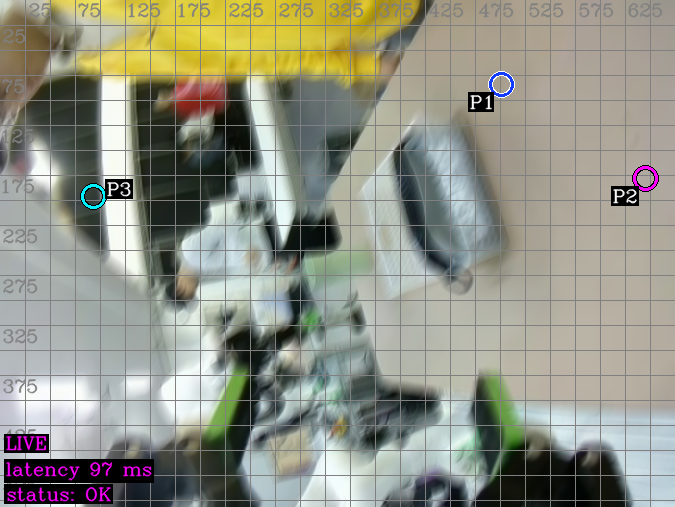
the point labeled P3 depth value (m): 4.168
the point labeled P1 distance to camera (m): 0.458
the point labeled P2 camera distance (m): 0.298
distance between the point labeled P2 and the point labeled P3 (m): 4.974
